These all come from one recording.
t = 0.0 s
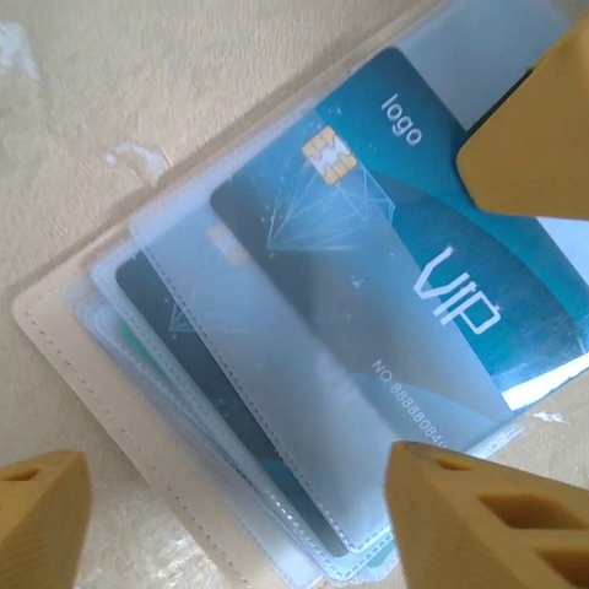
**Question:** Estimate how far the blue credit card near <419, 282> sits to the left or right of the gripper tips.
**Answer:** 4 cm right

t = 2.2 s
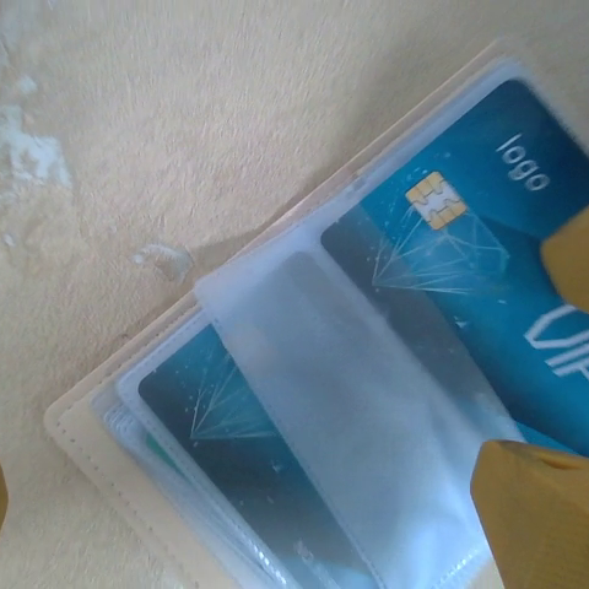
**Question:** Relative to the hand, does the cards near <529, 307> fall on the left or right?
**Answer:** right

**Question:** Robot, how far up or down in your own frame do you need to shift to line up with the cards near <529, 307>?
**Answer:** 2 cm up

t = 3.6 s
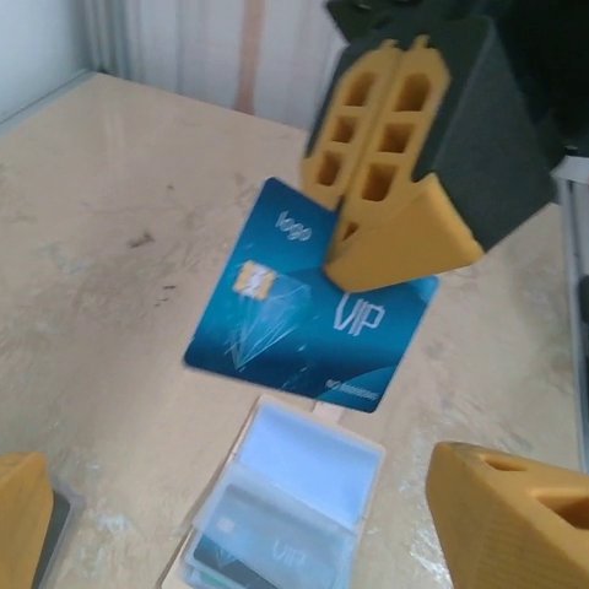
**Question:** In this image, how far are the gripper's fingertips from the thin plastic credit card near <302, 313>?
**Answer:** 6 cm

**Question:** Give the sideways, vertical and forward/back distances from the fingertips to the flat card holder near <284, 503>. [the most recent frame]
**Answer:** 4 cm right, 21 cm down, 16 cm forward

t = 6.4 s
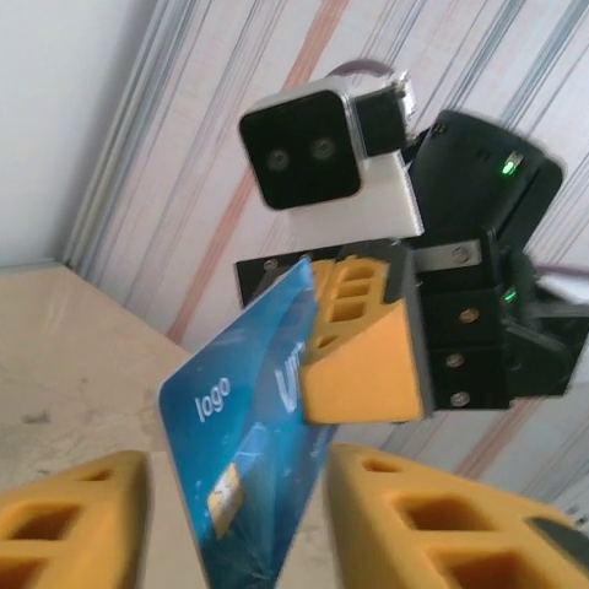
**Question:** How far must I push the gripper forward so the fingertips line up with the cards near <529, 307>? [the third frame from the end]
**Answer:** 3 cm

